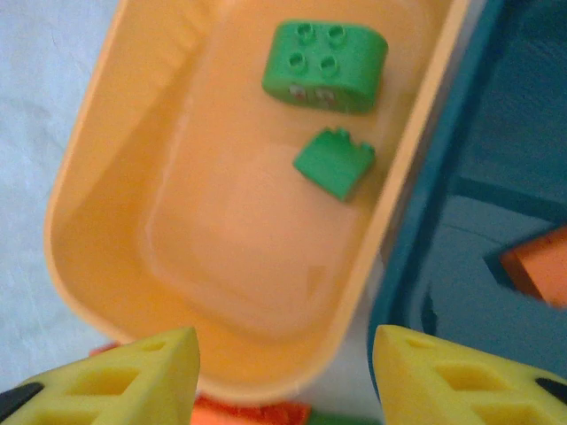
Input: If the goal is to get the dark teal tub at [461, 177] nearer the photo's vertical midline, should I tap its left or right side?
Output: Right
Input: To move the dark teal tub at [461, 177] away from the middle of the image, do I slide it right or left?
Output: Right
Input: If this photo were mirrored left-to-right, would the orange brick at [540, 270] then appear to the right of the small green brick at [334, 161]?
Output: No
Input: Facing the lens head-on, would the orange brick at [540, 270] be off to your right or left?
Output: Left
